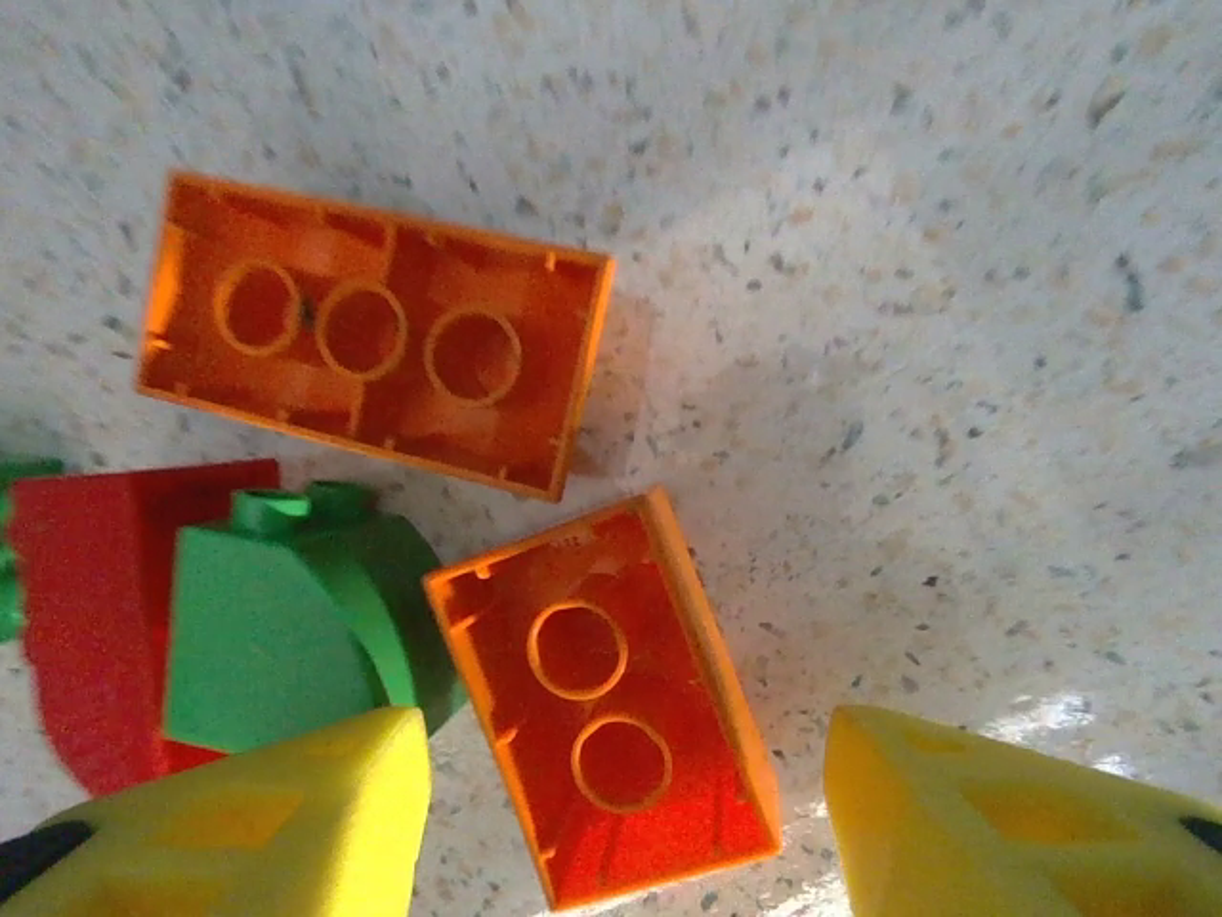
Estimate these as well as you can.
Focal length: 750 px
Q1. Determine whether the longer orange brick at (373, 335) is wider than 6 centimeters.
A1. no

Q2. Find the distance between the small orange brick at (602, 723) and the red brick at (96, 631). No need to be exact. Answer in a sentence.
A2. The vector from the small orange brick at (602, 723) to the red brick at (96, 631) has a length of 7 centimeters.

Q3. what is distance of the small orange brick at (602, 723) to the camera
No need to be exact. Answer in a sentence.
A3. The depth of the small orange brick at (602, 723) is 10 centimeters.

